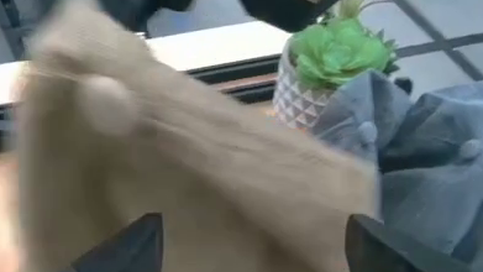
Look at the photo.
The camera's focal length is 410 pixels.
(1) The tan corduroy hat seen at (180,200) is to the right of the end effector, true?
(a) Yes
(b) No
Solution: (b) No
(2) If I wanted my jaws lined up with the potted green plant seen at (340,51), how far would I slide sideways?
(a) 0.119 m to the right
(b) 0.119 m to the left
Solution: (a) 0.119 m to the right
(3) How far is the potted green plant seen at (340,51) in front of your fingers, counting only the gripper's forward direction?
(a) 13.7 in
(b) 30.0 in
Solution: (a) 13.7 in
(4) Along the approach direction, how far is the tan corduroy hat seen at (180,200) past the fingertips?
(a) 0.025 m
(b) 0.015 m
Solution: (a) 0.025 m
